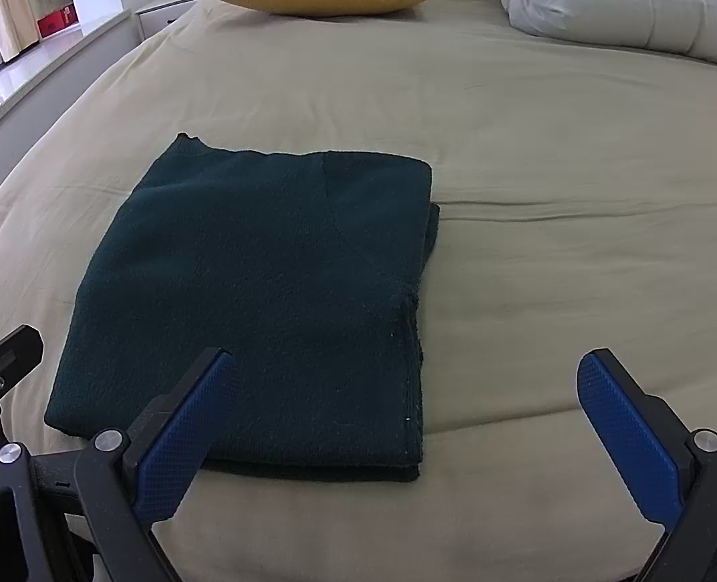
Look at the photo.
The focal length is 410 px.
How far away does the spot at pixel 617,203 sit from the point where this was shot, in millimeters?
301 mm
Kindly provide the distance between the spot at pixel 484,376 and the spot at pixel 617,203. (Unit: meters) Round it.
0.21 m
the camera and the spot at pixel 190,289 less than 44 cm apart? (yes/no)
Yes
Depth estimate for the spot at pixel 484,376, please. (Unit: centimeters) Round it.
23 cm
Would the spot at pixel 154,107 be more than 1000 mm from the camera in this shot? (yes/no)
No
